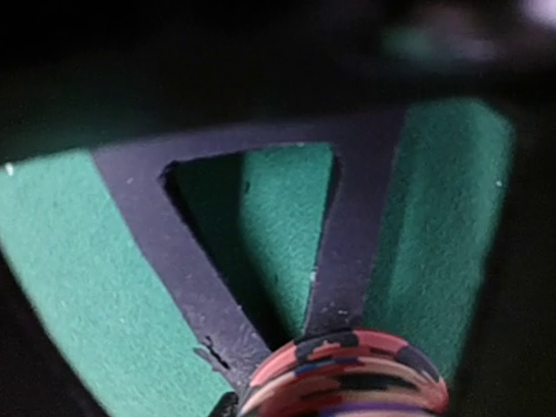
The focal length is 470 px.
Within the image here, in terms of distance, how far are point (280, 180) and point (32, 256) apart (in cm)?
6.8

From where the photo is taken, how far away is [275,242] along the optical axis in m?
0.11

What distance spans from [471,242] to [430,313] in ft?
0.06

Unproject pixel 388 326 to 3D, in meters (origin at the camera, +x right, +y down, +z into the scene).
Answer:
(0.025, 0.028, 0.103)

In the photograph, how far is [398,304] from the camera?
103 mm

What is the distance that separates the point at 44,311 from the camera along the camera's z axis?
0.11 meters

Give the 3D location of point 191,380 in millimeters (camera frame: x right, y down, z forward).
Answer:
(-21, 41, 105)

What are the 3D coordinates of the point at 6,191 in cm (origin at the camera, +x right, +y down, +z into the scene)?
(-7.5, -0.3, 11.4)

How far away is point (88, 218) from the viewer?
0.11 meters

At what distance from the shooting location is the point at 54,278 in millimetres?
110

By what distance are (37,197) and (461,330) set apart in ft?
0.36

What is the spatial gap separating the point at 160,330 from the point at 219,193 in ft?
0.12

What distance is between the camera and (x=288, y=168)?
0.11m

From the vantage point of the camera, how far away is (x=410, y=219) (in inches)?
4.15

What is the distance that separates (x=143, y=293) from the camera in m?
0.11

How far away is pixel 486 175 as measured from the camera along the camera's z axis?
106 millimetres
